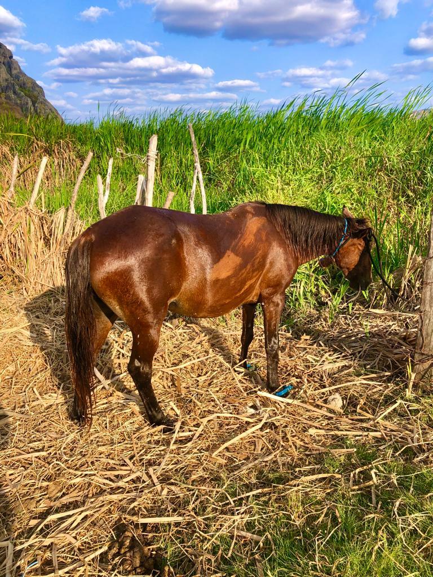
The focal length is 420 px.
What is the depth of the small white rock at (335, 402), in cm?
366.8
